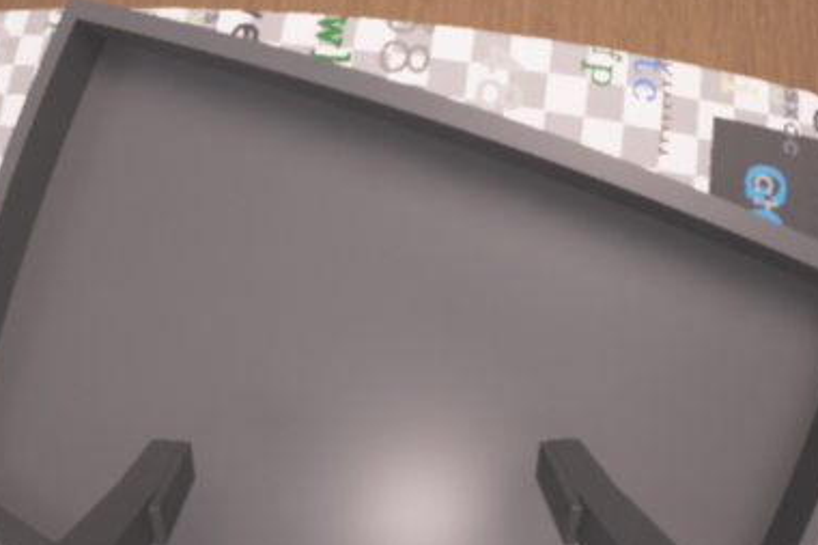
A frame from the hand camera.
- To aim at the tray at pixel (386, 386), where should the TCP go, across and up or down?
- Right by 0.2 in; up by 0.2 in.
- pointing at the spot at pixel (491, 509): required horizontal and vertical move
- Right by 1.3 in; down by 1.0 in.
